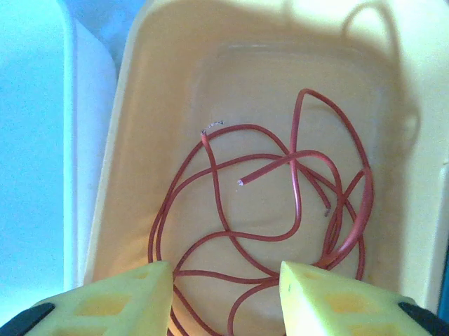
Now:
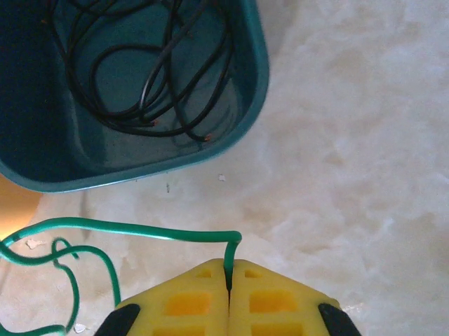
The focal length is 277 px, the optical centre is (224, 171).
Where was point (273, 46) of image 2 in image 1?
out of view
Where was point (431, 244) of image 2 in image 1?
out of view
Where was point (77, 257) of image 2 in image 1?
out of view
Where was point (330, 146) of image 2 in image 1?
out of view
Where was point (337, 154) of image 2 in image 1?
out of view
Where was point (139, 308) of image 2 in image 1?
on the gripper
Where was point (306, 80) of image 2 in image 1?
out of view
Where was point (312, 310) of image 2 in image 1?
on the gripper
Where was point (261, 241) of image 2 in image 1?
out of view
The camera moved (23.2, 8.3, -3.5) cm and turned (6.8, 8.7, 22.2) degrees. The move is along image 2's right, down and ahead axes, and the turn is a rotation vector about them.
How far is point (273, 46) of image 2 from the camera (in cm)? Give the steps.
In image 1: out of view, so can't triangulate
Depth ≈ 20.7 cm
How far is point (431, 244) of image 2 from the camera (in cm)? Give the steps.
In image 1: out of view, so can't triangulate
Depth ≈ 18.0 cm
